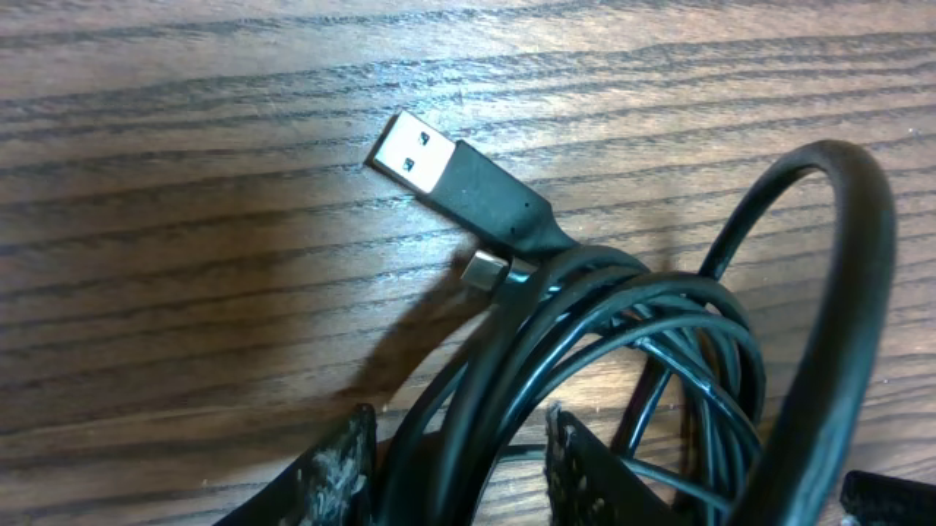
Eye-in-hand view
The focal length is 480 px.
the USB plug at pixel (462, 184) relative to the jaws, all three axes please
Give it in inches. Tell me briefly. That's 0.0 inches to the left, 1.7 inches up and 1.0 inches forward.
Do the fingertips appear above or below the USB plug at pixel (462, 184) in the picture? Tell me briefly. In the picture, the fingertips are below the USB plug at pixel (462, 184).
